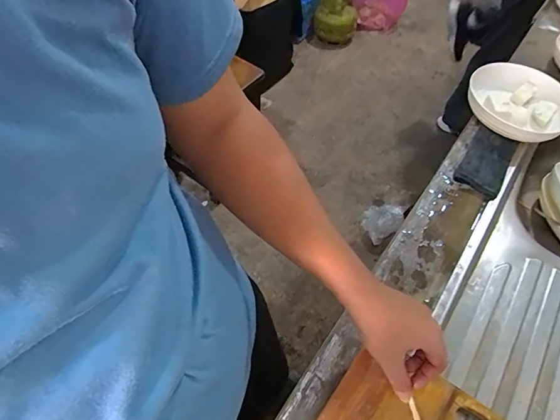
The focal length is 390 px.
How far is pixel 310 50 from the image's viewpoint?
7.929 ft

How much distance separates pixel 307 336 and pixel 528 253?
0.90 meters

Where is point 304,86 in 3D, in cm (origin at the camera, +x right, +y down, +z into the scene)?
(14.8, -71.7, 222.8)

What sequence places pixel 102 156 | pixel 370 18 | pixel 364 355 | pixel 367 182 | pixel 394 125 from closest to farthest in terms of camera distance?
pixel 102 156 < pixel 364 355 < pixel 367 182 < pixel 394 125 < pixel 370 18

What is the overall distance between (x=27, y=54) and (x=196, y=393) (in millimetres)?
246

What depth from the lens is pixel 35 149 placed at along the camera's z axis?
0.17 meters

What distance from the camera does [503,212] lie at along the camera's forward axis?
568 millimetres

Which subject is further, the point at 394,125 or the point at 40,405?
the point at 394,125

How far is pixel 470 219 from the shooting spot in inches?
22.53

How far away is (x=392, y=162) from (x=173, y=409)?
173.7 cm

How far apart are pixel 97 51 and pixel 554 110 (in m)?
0.77

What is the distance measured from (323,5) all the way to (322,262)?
221.8 centimetres

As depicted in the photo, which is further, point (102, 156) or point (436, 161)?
point (436, 161)

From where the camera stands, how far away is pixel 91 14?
17.8cm

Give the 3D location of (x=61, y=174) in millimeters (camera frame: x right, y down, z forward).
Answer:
(-98, -16, 183)

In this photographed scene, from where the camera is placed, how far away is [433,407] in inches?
16.02

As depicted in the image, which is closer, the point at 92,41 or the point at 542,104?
the point at 92,41

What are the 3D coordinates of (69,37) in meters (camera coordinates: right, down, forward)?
(-0.089, -0.074, 0.173)

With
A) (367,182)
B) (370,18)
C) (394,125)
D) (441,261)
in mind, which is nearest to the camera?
(441,261)

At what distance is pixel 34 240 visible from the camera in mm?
184

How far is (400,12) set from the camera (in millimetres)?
2396

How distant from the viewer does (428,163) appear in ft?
5.96

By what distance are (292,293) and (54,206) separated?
1245mm
